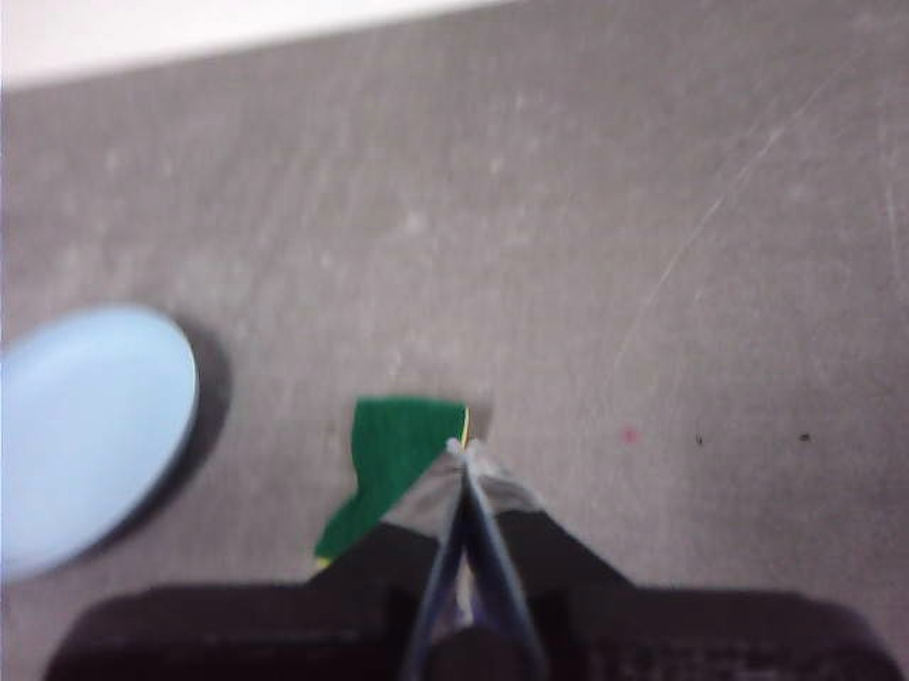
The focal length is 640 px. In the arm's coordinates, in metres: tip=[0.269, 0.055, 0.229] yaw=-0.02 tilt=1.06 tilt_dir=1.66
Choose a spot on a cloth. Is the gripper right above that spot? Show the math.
Cloth: at (387, 475)
Where the gripper would land: below the picture
Offset right in the picture ≈ -0.076 m
Offset up in the picture ≈ 0.096 m
Picture right, in the arm's axes = (cos(yaw), sin(yaw)) = (cos(-0.02), sin(-0.02)) = (1.000, -0.020)
Picture up, in the arm's axes = (-sin(yaw), cos(yaw)) = (0.020, 1.000)
Move = offset right × picture right + offset up × picture up = -0.076 × (1.000, -0.020) + 0.096 × (0.020, 1.000) = (-0.074, 0.098) m
Goal = tip + move = (0.269, 0.055) + (-0.074, 0.098) = (0.195, 0.153) m
Distance to move = √((-0.074)² + 0.098²) = 0.123 m
Lined up (within 0.02 m)? 0.123 ≥ 0.02, so no
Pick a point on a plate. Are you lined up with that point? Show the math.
Plate: at (85, 427)
Where the gripper would land: below the picture
Offset right in the picture ≈ -0.305 m
Offset up in the picture ≈ 0.166 m
Picture right, in the arm's axes = (cos(yaw), sin(yaw)) = (cos(-0.02), sin(-0.02)) = (1.000, -0.020)
Picture up, in the arm's axes = (-sin(yaw), cos(yaw)) = (0.020, 1.000)
Move = offset right × picture right + offset up × picture up = -0.305 × (1.000, -0.020) + 0.166 × (0.020, 1.000) = (-0.302, 0.172) m
Goal = tip + move = (0.269, 0.055) + (-0.302, 0.172) = (-0.033, 0.227) m
Distance to move = √((-0.302)² + 0.172²) = 0.348 m
Lined up (within 0.02 m)? 0.348 ≥ 0.02, so no
